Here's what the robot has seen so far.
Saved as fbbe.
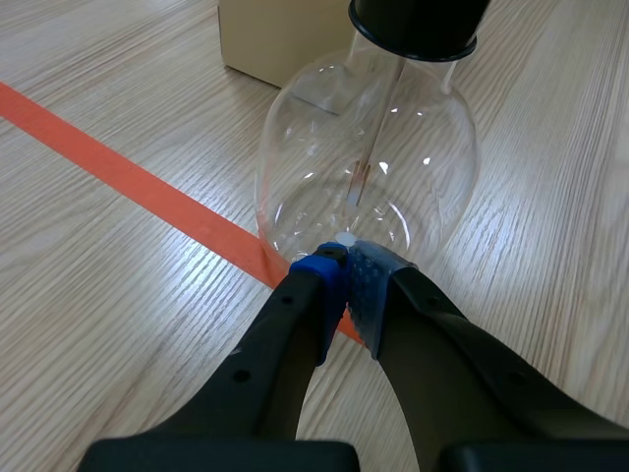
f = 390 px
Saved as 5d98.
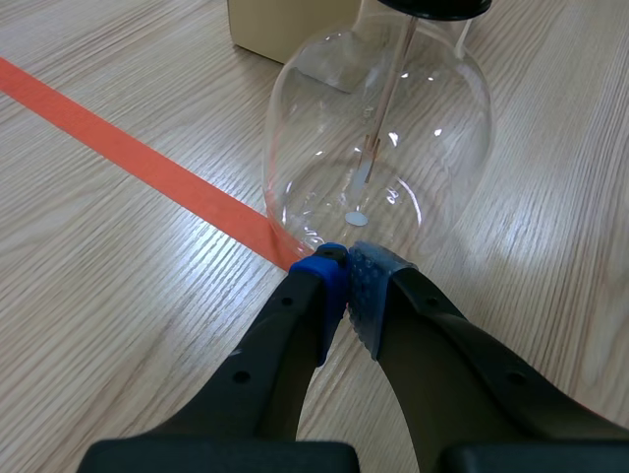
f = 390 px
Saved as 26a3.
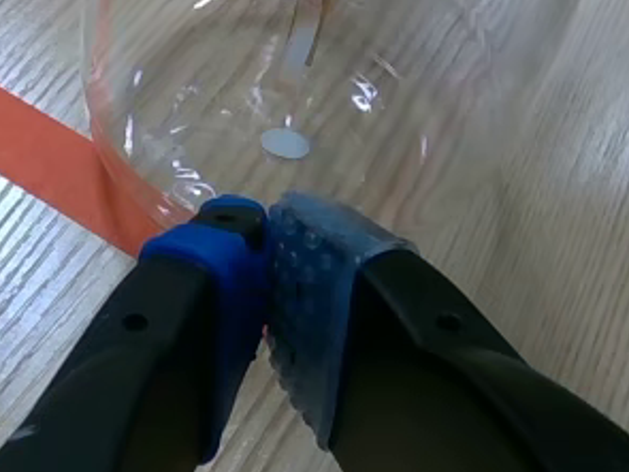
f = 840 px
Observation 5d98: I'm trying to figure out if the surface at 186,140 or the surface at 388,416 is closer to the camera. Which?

The surface at 388,416.

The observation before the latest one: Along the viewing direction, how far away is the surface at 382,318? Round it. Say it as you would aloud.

Ten centimetres.

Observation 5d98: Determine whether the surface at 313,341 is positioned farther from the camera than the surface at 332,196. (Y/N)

N.

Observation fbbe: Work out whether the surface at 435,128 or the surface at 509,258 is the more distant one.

The surface at 509,258.

